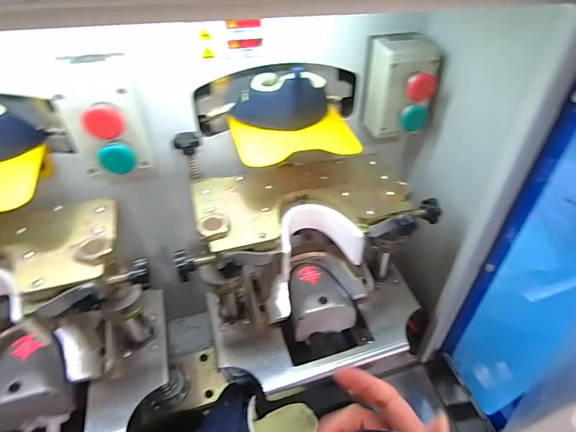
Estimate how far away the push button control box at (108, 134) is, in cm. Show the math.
Endpoints: (91, 90), (118, 175)
Actual size ≈ 9.9 cm
Apparent size = √((118 − 91)² + (175 − 90)²) = 89 px
Focal length ≈ 380 px
Depth = focal length × actual size ÷ apparent size = 380 × 9.9 ÷ 89 = 42.3 cm
